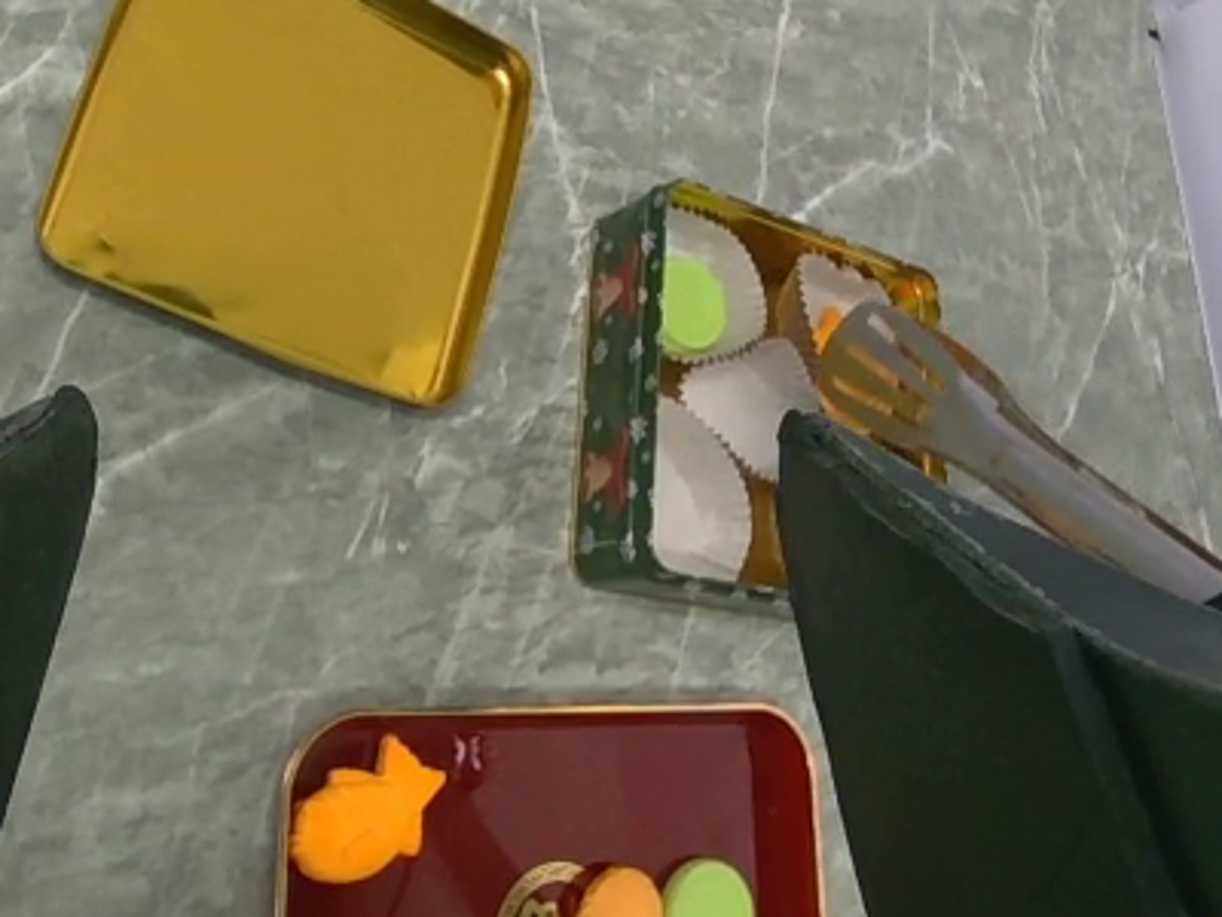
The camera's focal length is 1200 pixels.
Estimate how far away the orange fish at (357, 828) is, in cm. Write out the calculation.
Actual span ≈ 5.4 cm
Edges: (311, 879), (419, 762)
Span in pixels = √((419 - 311)² + (879 - 762)²) = 159 px
Distance = focal length × actual span / span in pixels = 1200 × 5.4 / 159 = 40.8 cm
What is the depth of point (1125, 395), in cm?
72.8
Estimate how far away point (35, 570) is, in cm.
13.1
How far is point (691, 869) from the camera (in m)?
0.477
